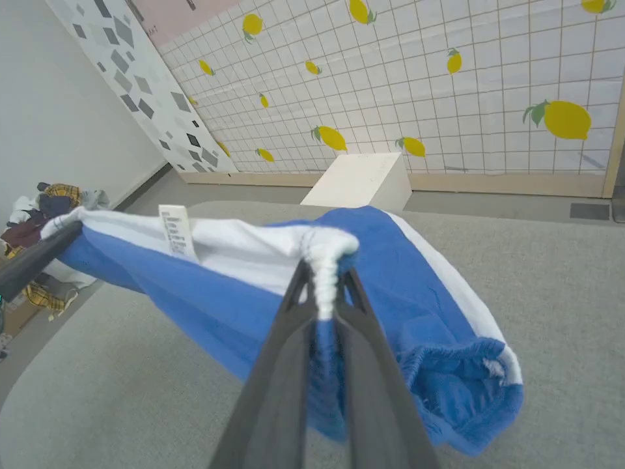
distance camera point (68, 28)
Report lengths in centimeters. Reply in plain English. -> The distance between the camera and point (68, 28) comes out to 126.6 cm.
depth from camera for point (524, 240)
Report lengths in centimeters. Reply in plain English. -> The estimated depth of point (524, 240) from the camera is 30.4 cm.
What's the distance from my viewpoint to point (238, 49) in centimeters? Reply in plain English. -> Looking through the camera, point (238, 49) is about 91.4 cm away.
